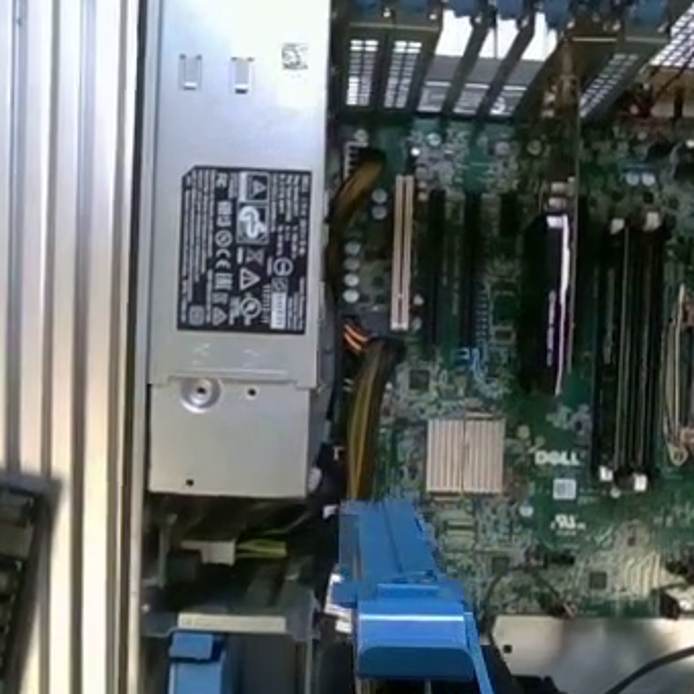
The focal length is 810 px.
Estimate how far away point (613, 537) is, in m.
0.474
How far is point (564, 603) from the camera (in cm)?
47.3
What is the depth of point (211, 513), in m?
0.404
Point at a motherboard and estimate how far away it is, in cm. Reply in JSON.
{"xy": [627, 427], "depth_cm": 45.8}
